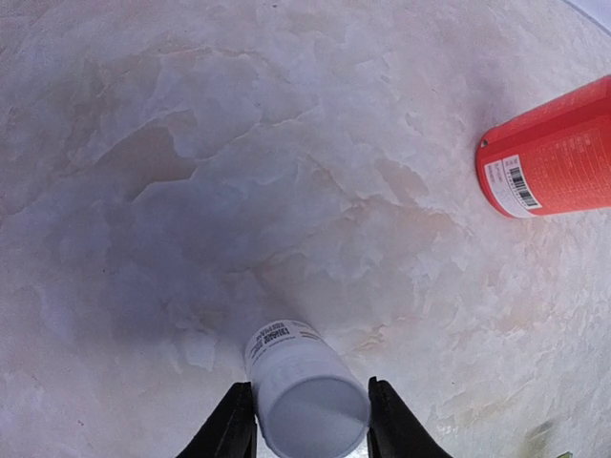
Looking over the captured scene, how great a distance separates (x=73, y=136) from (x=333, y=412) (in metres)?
0.144

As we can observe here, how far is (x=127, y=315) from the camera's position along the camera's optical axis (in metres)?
0.120

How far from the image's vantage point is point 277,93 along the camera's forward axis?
139 millimetres

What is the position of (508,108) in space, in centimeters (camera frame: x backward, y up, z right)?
(-16.9, 7.3, 12.2)

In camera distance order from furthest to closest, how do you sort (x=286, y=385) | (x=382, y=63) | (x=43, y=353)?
1. (x=382, y=63)
2. (x=43, y=353)
3. (x=286, y=385)

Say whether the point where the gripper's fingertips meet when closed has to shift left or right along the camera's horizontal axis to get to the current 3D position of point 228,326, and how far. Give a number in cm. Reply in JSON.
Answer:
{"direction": "left", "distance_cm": 3.2}

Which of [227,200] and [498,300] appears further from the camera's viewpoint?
[498,300]

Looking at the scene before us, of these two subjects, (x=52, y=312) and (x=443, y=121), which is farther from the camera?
(x=443, y=121)

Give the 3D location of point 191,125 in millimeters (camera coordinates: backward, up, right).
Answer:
(-130, 43, -48)

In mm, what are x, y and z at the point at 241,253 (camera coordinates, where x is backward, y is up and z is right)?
(-131, -9, -26)

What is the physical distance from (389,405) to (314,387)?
0.020 metres

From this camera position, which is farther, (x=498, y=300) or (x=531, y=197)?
(x=498, y=300)

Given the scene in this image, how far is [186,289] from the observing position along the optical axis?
0.413ft

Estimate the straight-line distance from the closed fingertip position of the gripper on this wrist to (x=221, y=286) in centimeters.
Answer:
5.7

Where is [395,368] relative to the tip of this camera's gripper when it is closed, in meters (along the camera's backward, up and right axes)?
(-0.048, -0.013, 0.040)

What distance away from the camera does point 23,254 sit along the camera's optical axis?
0.362ft

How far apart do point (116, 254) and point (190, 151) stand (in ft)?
0.169

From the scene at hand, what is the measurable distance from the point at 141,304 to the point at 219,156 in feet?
0.223

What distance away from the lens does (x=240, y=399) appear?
8.1 cm

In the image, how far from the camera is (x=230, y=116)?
0.134 metres

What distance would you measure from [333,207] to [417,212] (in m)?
0.041

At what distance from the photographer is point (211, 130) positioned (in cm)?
13.2

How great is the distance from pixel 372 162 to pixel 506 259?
92 millimetres

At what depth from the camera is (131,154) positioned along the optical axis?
0.407 feet

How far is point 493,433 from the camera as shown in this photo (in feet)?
0.504

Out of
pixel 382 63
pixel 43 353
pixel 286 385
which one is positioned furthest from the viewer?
pixel 382 63

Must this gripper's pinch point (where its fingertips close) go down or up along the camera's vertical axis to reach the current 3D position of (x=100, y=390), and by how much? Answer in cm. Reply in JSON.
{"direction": "down", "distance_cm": 1.8}
